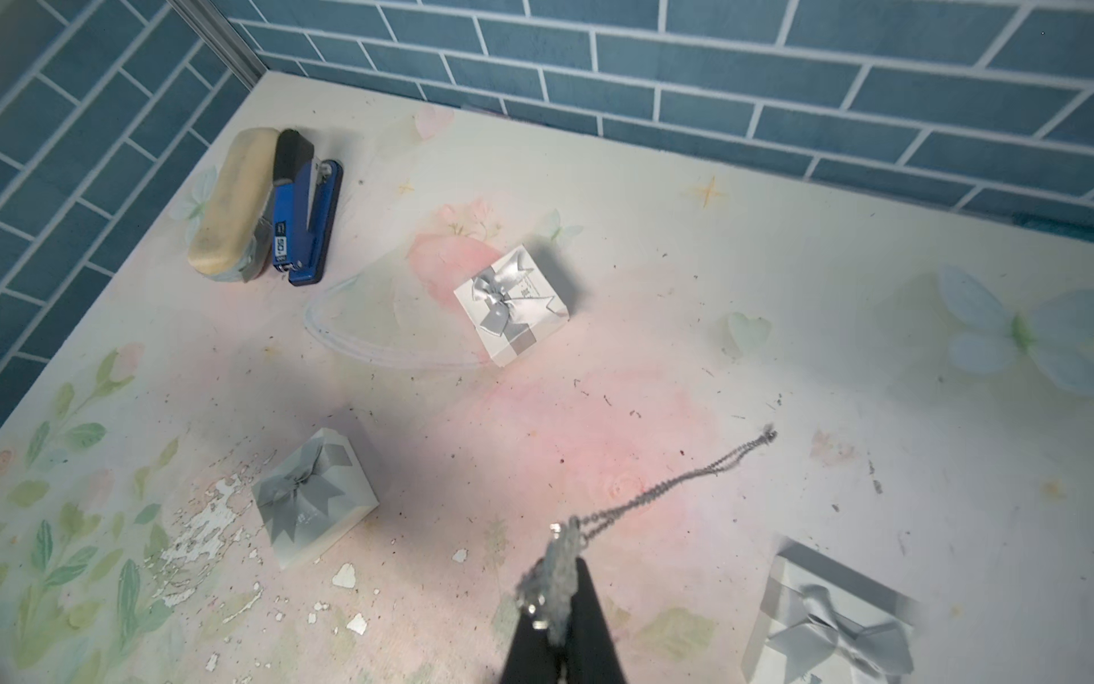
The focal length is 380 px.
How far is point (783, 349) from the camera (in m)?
0.317
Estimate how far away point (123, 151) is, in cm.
49.6
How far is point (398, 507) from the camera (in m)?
0.328
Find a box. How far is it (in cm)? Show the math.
Pixel: (510, 302)
Opposite edges: (486, 269), (536, 343)
Apparent size = √((536 - 486)² + (343 - 269)²) = 89 px
Actual size ≈ 7.7 cm
Distance from the camera = focal length × actual size / apparent size = 380 × 7.7 / 89 = 32.9 cm
